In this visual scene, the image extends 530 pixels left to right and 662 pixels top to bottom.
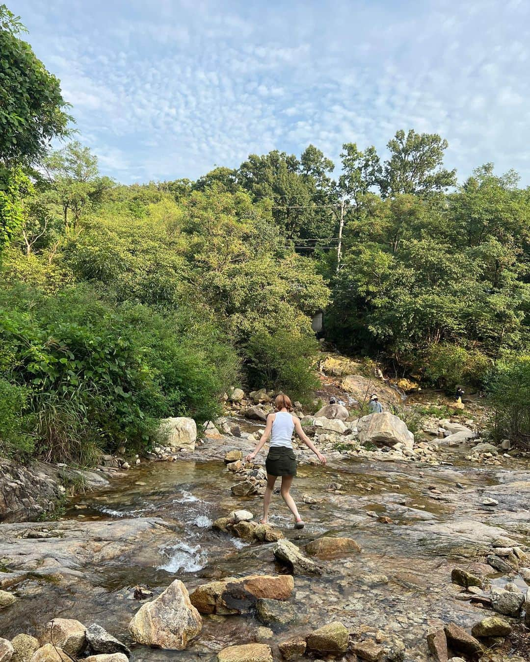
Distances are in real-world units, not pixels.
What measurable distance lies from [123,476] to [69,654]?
5308 mm

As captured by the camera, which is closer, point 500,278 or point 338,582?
point 338,582

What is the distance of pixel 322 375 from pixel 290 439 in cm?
2094

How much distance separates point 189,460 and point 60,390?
3256mm

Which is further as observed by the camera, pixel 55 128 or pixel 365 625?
pixel 55 128

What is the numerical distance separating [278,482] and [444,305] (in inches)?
817

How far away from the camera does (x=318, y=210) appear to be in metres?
46.1

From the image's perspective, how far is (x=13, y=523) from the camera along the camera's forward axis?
5.03 metres

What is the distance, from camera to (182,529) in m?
5.41

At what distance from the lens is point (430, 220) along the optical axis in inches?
1241

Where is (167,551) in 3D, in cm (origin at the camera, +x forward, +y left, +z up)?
(466, 104, -233)

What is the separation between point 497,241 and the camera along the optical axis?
28953 mm

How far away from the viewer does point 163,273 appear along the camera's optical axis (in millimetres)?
21828

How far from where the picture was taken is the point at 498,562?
4297 mm

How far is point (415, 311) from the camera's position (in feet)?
86.5

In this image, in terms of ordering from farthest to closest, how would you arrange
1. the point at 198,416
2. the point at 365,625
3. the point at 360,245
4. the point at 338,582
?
the point at 360,245, the point at 198,416, the point at 338,582, the point at 365,625

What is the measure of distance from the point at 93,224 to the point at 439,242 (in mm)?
23034

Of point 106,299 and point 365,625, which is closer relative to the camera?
point 365,625

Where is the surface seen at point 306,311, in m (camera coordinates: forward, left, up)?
(27.80, -2.62, 1.22)

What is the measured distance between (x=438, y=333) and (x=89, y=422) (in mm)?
24071

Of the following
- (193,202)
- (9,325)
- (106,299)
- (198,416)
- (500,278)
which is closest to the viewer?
(9,325)

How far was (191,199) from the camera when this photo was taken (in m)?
41.1

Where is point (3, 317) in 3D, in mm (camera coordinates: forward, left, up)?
(7062, 4201, 217)
